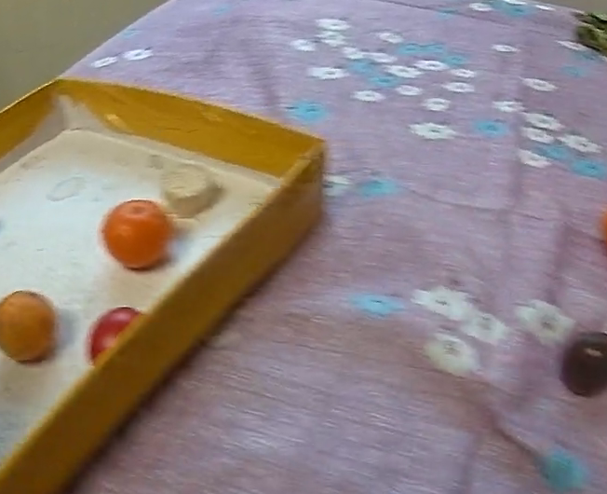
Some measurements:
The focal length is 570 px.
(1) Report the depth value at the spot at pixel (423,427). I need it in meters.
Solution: 0.207
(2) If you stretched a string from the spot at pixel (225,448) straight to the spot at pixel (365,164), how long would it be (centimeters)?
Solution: 19.6
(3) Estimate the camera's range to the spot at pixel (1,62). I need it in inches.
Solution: 64.1
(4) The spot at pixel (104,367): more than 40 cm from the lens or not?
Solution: no
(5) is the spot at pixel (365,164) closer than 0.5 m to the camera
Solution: yes
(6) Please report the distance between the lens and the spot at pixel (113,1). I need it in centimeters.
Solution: 141.7
